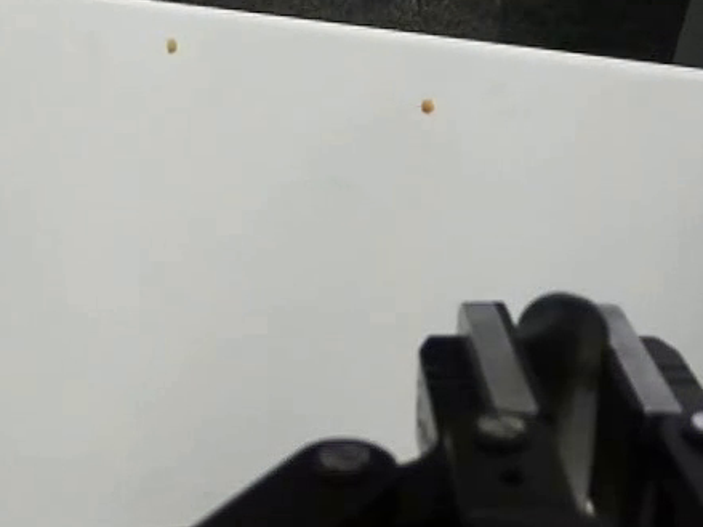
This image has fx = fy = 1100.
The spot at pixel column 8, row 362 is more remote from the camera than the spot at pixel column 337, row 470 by 10.7 inches.
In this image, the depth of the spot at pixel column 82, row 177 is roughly 15.4 inches.
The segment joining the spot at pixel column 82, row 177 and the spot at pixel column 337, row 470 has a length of 11.5 inches.
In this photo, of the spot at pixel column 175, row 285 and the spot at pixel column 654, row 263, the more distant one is the spot at pixel column 175, row 285.
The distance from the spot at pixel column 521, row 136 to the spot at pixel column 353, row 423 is 4.0 inches.
